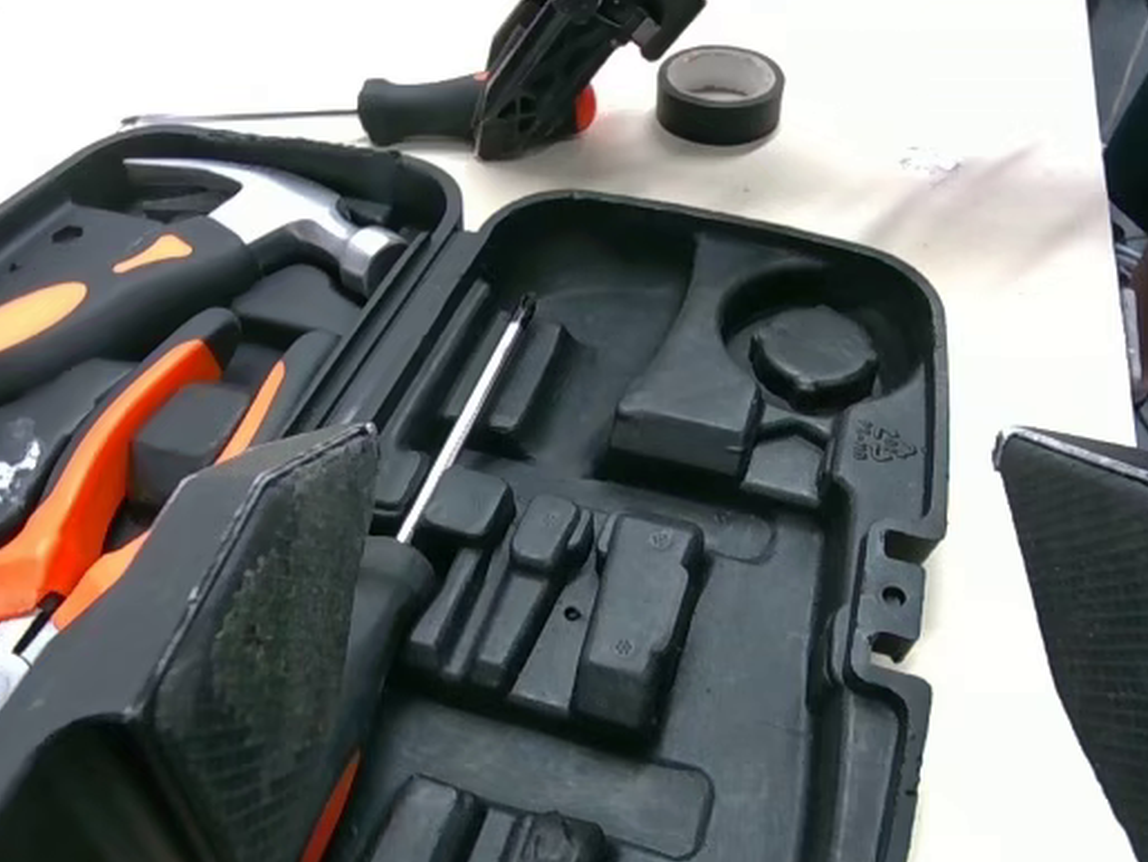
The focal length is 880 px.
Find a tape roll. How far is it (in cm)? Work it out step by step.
Location: (718, 90)
Edge pixels: (657, 97), (780, 97)
Apparent span = 780 - 657 = 123 px
Real span ≈ 5.2 cm
Depth = focal length * real span / apparent span = 880 * 5.2 / 123 = 37.2 cm
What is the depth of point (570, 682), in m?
0.195
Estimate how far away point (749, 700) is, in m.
0.201
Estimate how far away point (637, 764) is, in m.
0.192
